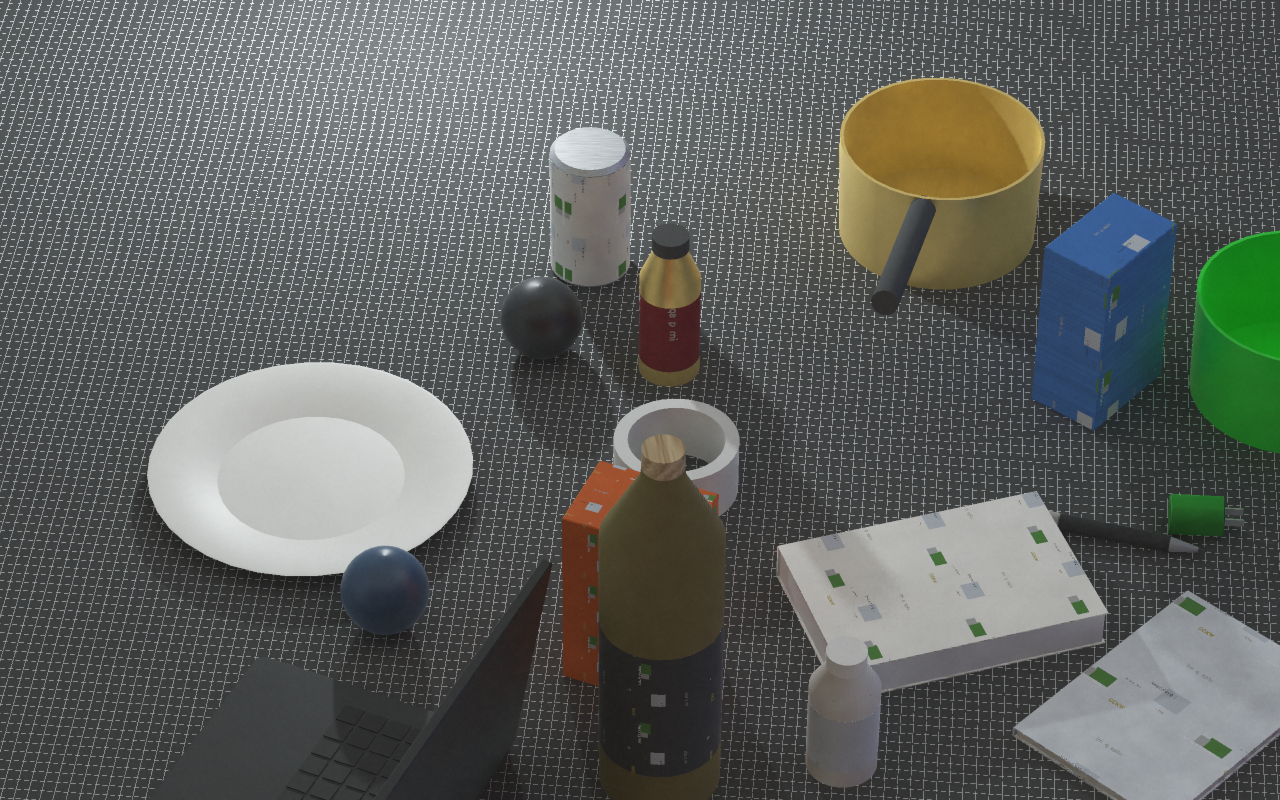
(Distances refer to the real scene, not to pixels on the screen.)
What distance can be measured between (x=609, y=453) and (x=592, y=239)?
213mm

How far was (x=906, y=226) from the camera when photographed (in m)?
3.377

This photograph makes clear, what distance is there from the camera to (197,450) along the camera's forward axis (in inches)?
130.06

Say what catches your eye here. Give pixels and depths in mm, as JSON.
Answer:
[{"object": "marker", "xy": [1122, 534], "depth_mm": 3233}, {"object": "ball", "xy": [541, 317], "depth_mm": 3362}]

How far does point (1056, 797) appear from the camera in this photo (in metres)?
3.033

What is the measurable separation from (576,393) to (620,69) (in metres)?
0.446

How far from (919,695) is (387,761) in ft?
1.308

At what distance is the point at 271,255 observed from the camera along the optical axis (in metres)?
3.509

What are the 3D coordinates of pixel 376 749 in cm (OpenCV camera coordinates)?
(-19.1, 25.3, 304.8)

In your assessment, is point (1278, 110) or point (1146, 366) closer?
point (1146, 366)

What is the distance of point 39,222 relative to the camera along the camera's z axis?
3.542 m

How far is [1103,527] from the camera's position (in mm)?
3237

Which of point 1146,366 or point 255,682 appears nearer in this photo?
point 255,682

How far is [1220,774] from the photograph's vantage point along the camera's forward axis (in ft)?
9.972

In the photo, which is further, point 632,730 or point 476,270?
point 476,270

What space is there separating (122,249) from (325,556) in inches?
17.21

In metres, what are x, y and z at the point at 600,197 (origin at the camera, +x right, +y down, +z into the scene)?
(-0.032, -0.165, 3.415)

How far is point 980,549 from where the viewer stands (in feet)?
10.464
